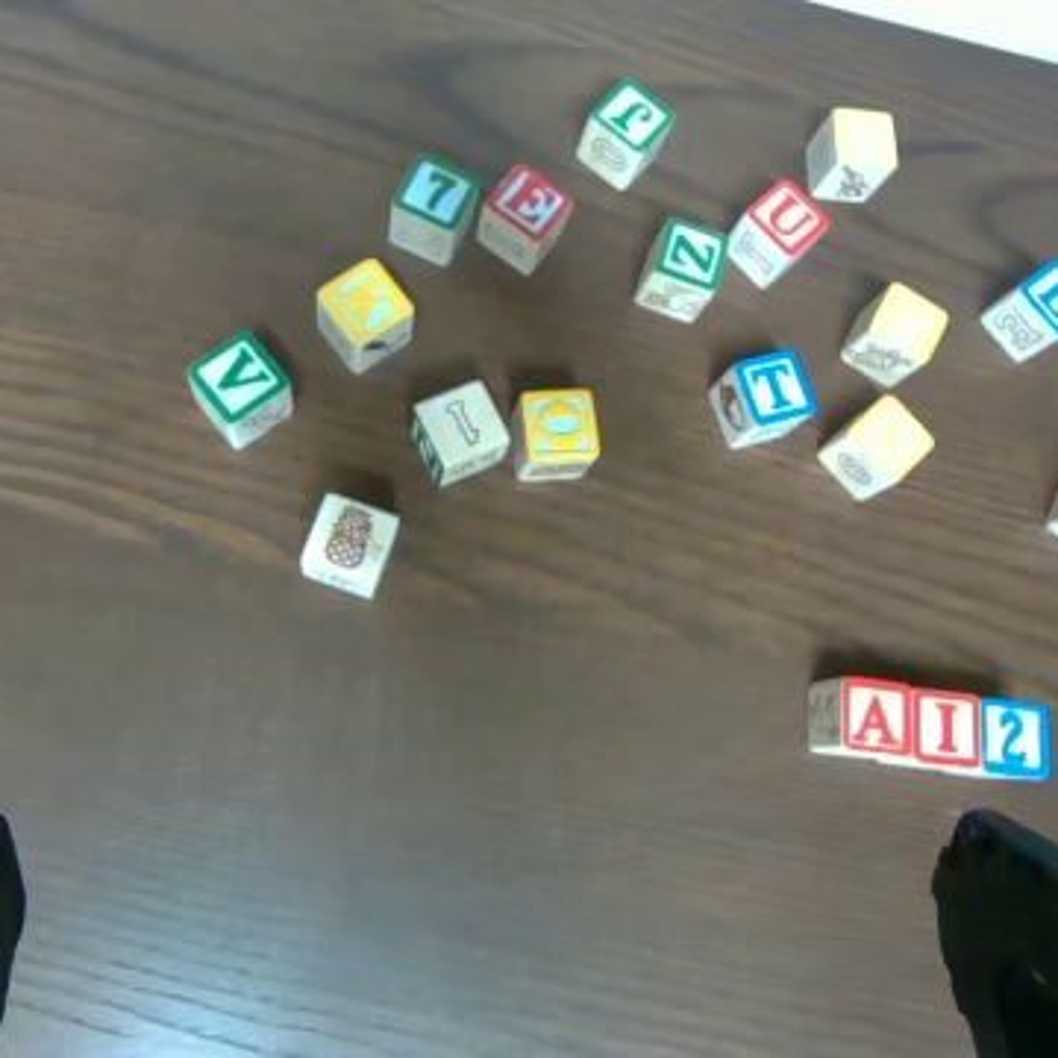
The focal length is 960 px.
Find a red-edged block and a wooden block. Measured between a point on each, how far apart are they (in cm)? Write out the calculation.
Red-edged block: pixel (944, 706), depth: about 38.3 cm
Wooden block: pixel (239, 386), depth: about 37.7 cm
Offset in the image plane: about 31.0 cm
Depth offset = 38.3 - 37.7 = 0.6 cm
Total distance = sqrt(offset in the image plane^2 + depth offset^2) = sqrt(31.0^2 + 0.6^2) = 31.0 cm
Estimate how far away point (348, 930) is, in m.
0.362
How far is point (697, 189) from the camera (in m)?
0.463
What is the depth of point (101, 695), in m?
0.371
